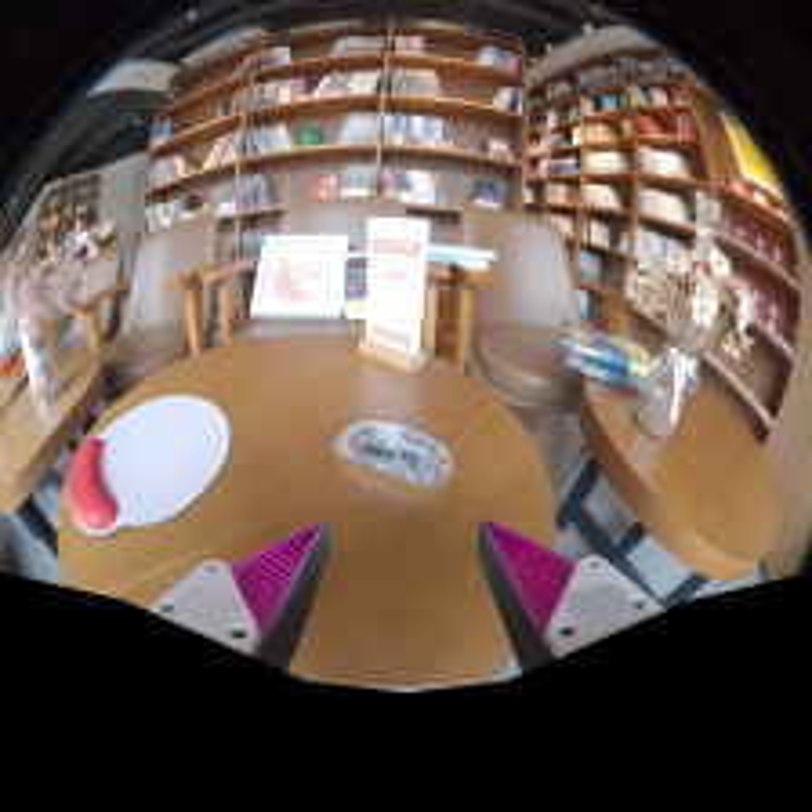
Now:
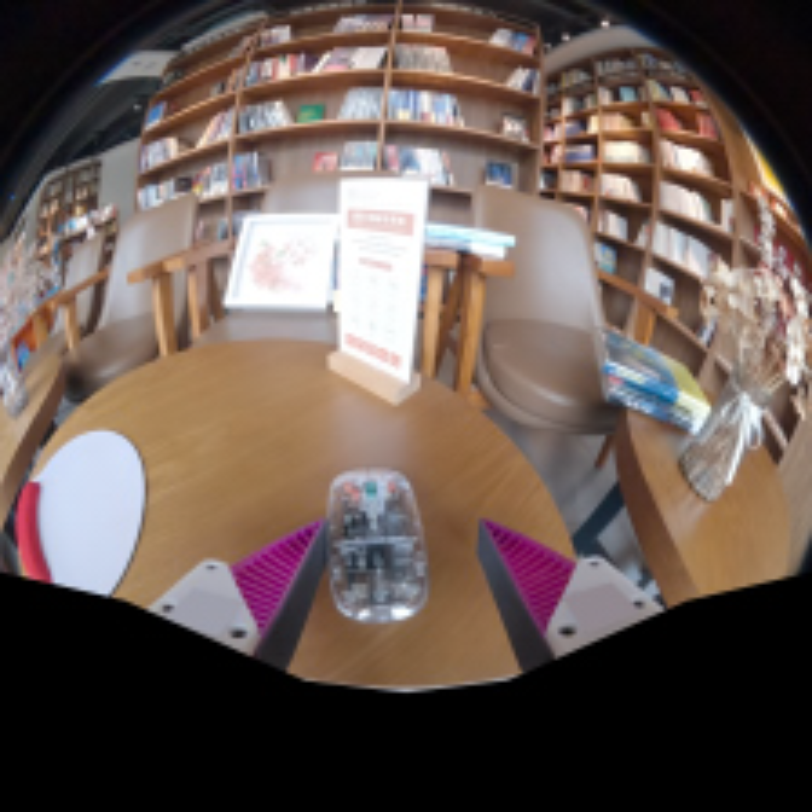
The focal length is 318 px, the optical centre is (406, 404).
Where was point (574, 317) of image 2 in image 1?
[552, 318]
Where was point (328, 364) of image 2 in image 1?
[358, 347]
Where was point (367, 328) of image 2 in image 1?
[387, 319]
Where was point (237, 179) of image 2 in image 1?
[244, 200]
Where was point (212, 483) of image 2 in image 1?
[286, 417]
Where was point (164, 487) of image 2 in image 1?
[246, 422]
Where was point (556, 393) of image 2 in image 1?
[534, 376]
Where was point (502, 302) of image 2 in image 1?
[489, 309]
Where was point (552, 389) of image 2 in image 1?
[531, 373]
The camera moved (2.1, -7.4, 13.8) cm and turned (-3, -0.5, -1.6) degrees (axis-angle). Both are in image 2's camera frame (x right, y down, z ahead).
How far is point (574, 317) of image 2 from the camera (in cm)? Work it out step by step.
In image 1: (552, 318)
Lens distortion: too large to triangulate
Depth by eye ≈ 91.1 cm
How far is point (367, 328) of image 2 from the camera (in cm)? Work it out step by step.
In image 1: (387, 319)
Lens distortion: small
With the camera's turn undone = (387, 319) rotated by (3, 0.5, 1.6) degrees = (392, 300)
Parallax in y = 300 − 328 = -28 px
Pixels from centre = 300 − 404 = -104 px
Depth = (focal length × move down − pixels from centre × move ahead) ÷ parallax = (318 × (-7.4) − (-104) × 13.8) ÷ (-28) = (-2353.2 − (-1435.2)) ÷ (-28) = -918 ÷ (-28) = 32.8 cm
